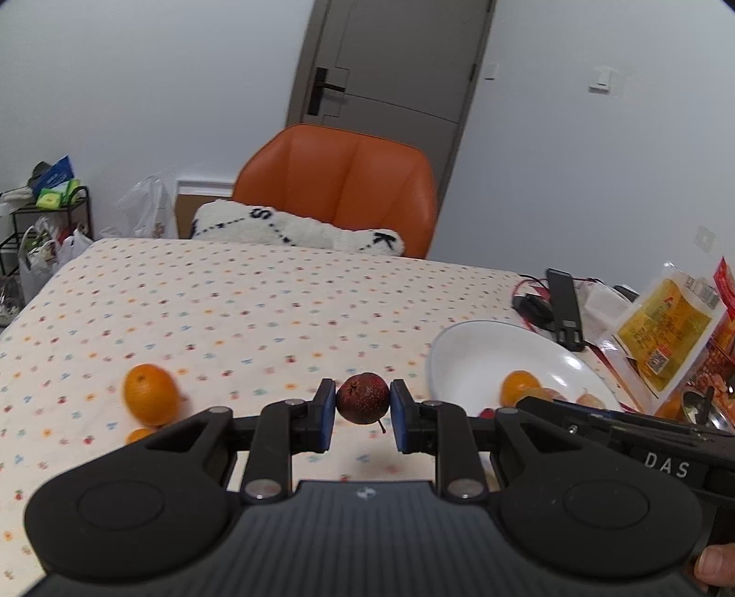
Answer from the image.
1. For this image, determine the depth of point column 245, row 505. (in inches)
2.2
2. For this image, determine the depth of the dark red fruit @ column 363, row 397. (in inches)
5.6
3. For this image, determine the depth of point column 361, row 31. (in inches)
49.0
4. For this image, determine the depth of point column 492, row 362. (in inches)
12.7
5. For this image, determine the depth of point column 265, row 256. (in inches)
17.3
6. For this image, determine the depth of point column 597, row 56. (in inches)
30.3
